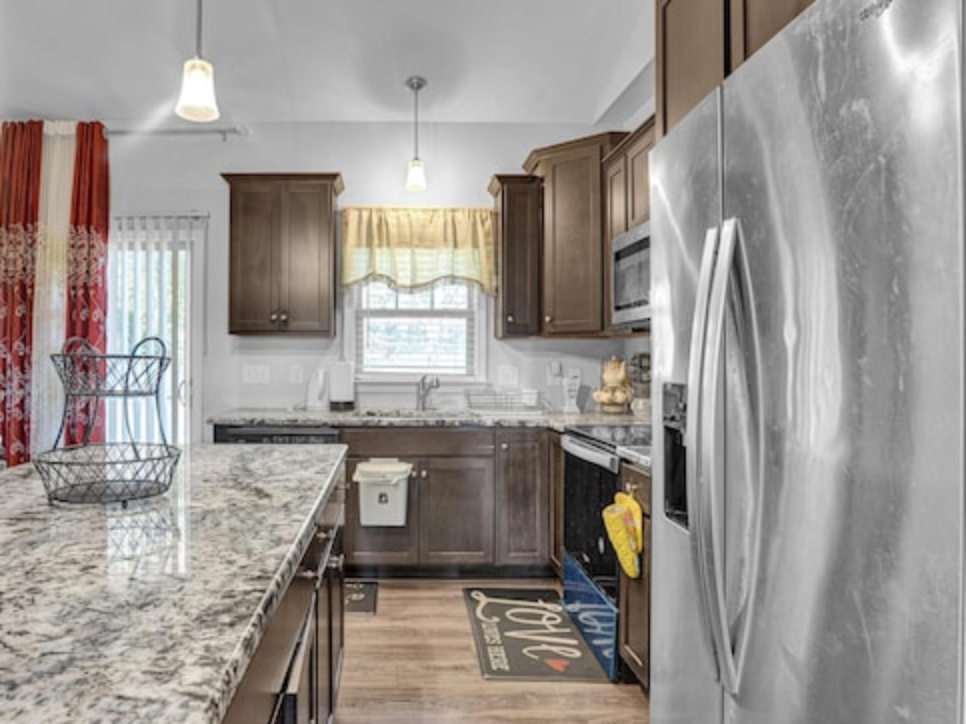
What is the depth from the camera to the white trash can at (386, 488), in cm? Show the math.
Edges: (382, 458), (382, 527)
Real size across the line of sight ≈ 35.6 cm
Apparent size = 527 - 458 = 69 px
Focal length ≈ 720 px
Distance = focal length · real size / apparent size = 720 · 35.6 / 69 = 371.5 cm
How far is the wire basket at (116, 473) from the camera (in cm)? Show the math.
Edges: (33, 464), (180, 456)
Real size across the line of sight ≈ 27.3 cm
Apparent size = √((180 - 33)² + (464 - 456)²) = 147 px
Distance = focal length · real size / apparent size = 720 · 27.3 / 147 = 133.7 cm
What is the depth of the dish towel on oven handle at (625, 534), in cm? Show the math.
Edges: (621, 491), (628, 578)
Real size across the line of sight ≈ 28.2 cm
Apparent size = √((628 - 621)² + (578 - 491)²) = 87 px
Distance = focal length · real size / apparent size = 720 · 28.2 / 87 = 233.4 cm
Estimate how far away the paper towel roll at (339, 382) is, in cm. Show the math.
Edges: (341, 360), (342, 411)
Real size across the line of sight ≈ 30.3 cm
Apparent size = √((342 - 341)² + (411 - 360)²) = 51 px
Distance = focal length · real size / apparent size = 720 · 30.3 / 51 = 427.8 cm
